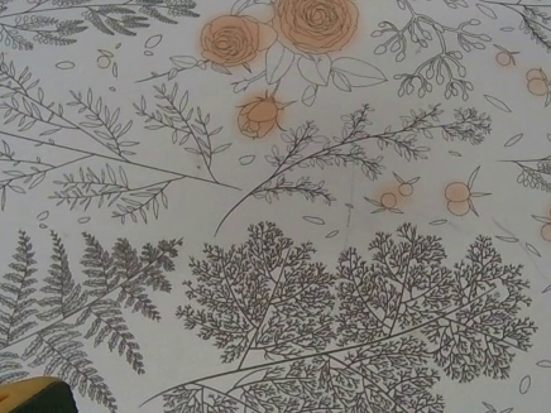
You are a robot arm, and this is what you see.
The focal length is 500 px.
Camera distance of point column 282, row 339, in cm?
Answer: 19.9cm.
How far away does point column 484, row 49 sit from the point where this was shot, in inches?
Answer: 8.9in.
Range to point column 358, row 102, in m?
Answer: 0.222m.
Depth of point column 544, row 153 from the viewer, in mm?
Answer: 214mm.
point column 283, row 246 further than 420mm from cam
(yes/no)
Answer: No.
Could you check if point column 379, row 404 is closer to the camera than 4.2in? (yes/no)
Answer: No.
